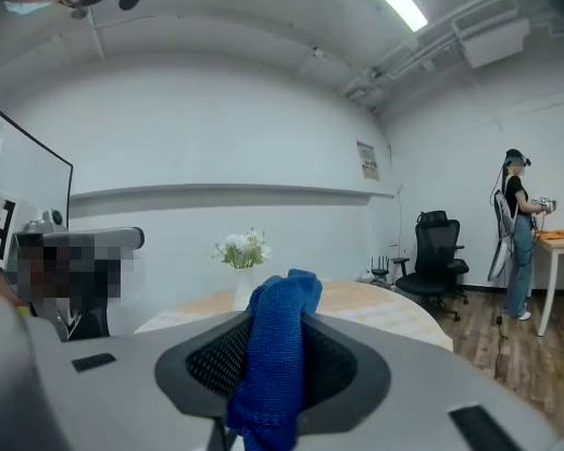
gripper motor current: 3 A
Query: which of the spot at pixel column 175, row 240 and the spot at pixel column 254, row 151 does the camera see from farther away
Answer in a sentence.
Result: Between the spot at pixel column 254, row 151 and the spot at pixel column 175, row 240, the one that lies farther from the camera is the spot at pixel column 254, row 151.
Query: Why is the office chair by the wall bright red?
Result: It isn't red; the office chair is black.
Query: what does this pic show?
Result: A gripper's view of a blue cloth in its jaws, with a table, flowers, an office chair and a person in a white room behind it.
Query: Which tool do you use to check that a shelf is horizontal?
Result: A spirit level
Query: Give me the range from the camera to the cloth near column 277, row 362. Answer in a sentence.
Result: The distance from the camera to the cloth near column 277, row 362 is 0.07m.
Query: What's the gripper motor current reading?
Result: The gripper motor current is 3 A.
Query: Looking at this photo, what's the depth of the spot at pixel column 343, row 313? Answer in a sentence.
Result: The depth of the spot at pixel column 343, row 313 is 0.48m.
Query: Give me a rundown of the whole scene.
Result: A gripper is holding a blue cloth in front of a round table with a vase of white flowers on it. Behind it is a white-walled room with a black office chair and a wood-look floor. On the right, a person wearing a headset stands at another table.
